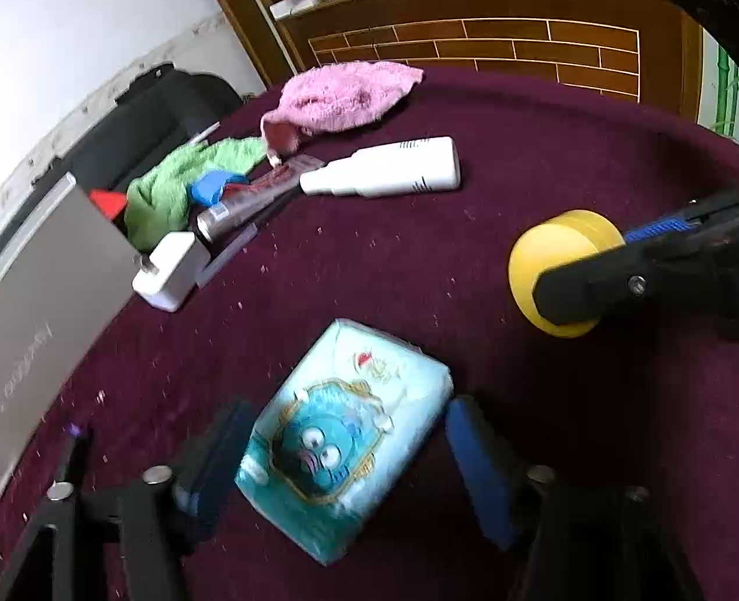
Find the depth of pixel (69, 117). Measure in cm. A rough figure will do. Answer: Pixel (69, 117) sits about 84 cm away.
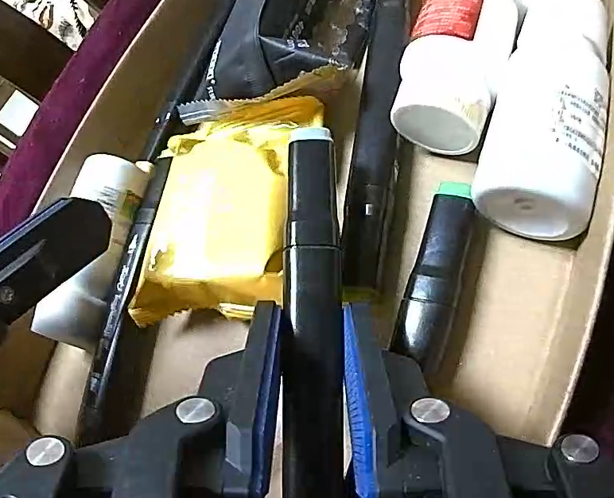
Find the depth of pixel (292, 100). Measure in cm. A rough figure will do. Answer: Pixel (292, 100) sits about 16 cm away.
